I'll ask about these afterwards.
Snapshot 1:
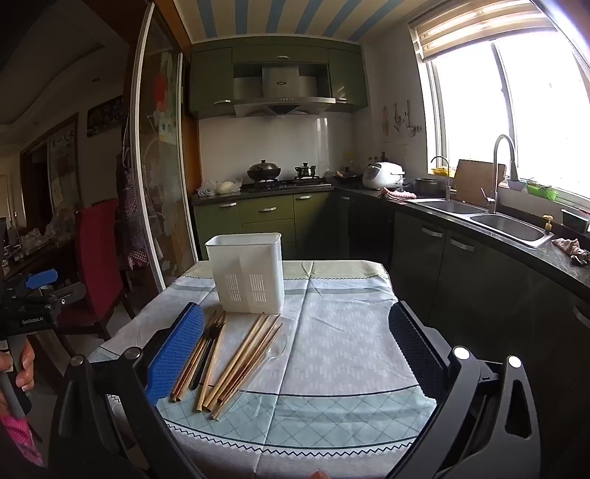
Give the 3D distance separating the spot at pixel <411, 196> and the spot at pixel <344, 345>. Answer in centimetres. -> 115.8cm
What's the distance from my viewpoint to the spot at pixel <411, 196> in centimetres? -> 121.4cm
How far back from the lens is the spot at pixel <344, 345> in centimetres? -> 35.5cm
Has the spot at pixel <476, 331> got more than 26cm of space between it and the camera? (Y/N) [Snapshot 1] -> Y
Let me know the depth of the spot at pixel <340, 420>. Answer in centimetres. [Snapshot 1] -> 22.0cm
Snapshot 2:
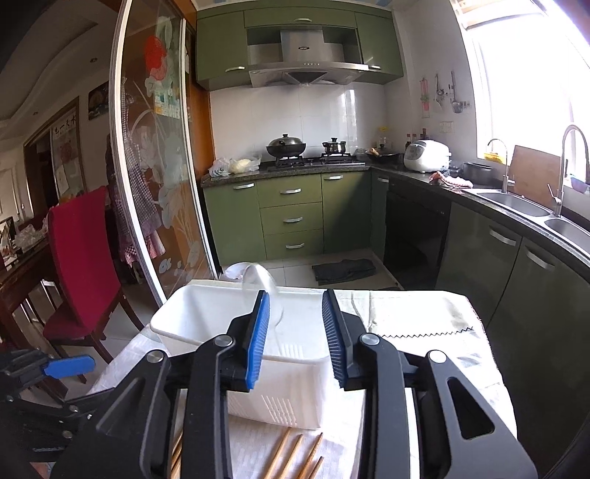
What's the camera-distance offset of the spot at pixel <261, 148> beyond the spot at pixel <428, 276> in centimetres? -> 92.7cm
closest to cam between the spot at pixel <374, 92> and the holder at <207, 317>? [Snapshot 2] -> the holder at <207, 317>
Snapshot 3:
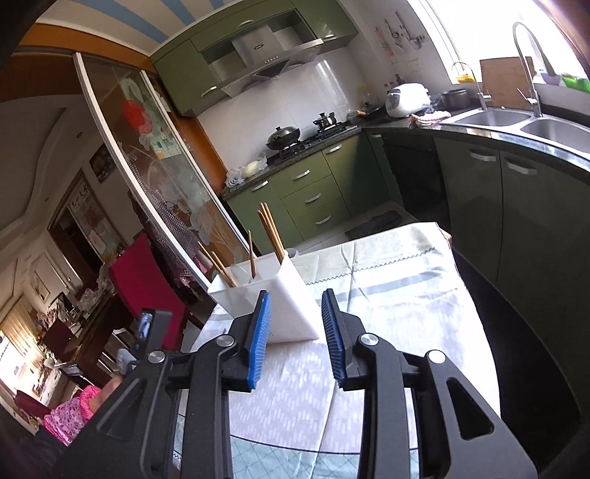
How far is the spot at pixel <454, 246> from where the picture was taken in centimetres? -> 107.8cm
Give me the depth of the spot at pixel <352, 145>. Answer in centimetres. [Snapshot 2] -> 202.6cm
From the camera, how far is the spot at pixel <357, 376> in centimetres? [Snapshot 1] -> 28.7cm
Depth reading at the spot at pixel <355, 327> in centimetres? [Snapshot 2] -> 8.7cm
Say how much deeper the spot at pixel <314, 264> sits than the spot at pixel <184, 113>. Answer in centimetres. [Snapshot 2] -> 67.0cm
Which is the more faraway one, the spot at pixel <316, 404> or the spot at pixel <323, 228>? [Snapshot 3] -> the spot at pixel <323, 228>
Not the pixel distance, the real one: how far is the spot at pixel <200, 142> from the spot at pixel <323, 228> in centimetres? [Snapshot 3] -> 140.8cm
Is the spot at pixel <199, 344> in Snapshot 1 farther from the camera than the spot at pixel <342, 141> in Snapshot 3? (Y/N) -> N
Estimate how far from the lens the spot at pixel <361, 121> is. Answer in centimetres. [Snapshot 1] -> 214.9cm
